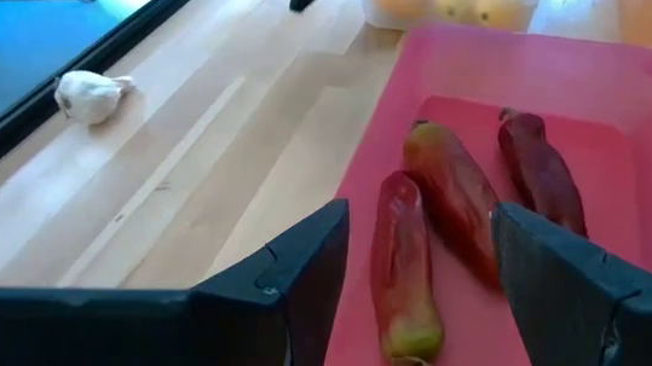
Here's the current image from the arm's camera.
<question>Does the white garlic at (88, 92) come before or after the image centre in a right-to-left scan?
Options: before | after</question>
<answer>after</answer>
<question>To get the white garlic out of the picture by the shortest sideways route, do I slide it right or left?
Options: left | right</question>
<answer>left</answer>
